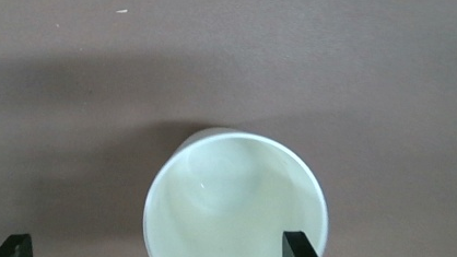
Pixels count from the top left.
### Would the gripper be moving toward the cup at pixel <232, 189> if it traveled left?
nope

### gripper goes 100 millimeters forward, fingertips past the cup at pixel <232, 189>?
yep

